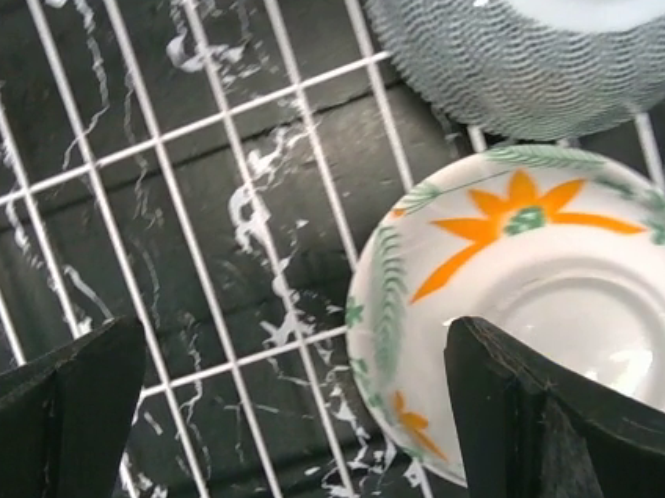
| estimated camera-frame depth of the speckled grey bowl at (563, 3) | 15.3 cm |
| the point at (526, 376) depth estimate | 10.1 cm |
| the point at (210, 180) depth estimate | 26.0 cm |
